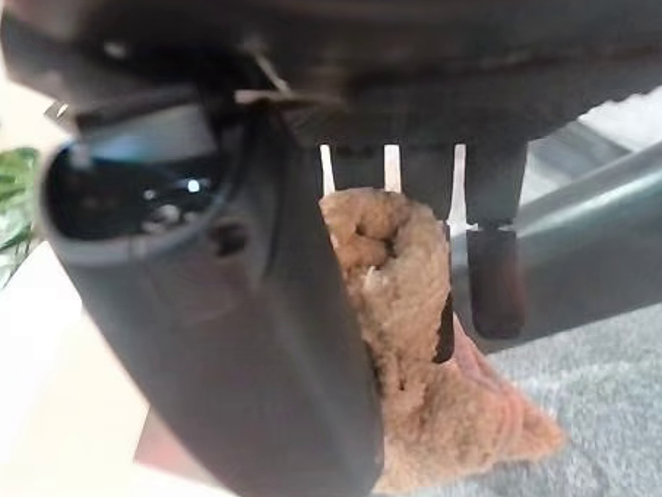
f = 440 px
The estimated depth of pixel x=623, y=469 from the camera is 14.7 in.
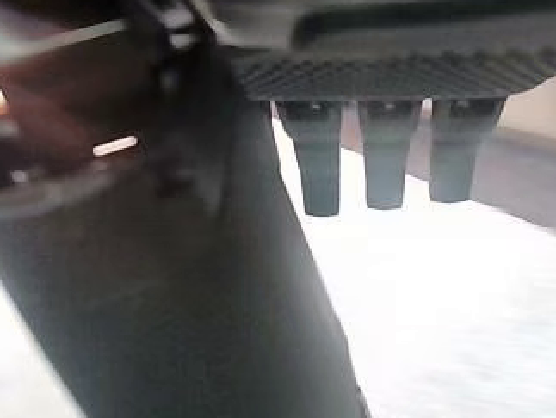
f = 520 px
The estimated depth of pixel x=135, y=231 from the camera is 2.5 in.
